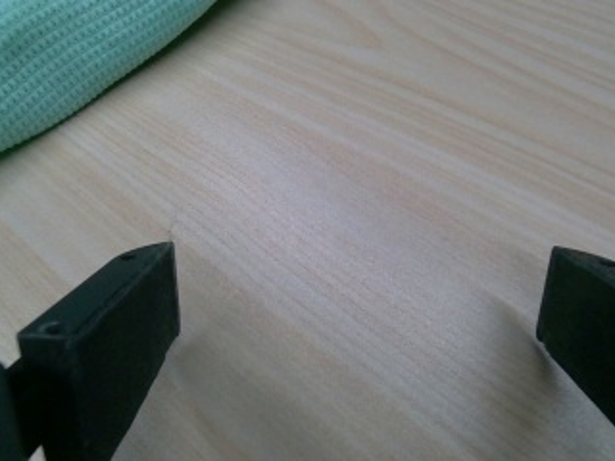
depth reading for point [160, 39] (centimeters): 14.9
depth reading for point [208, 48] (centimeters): 15.8
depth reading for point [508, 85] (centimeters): 14.4
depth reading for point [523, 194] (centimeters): 12.2
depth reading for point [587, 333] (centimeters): 7.4
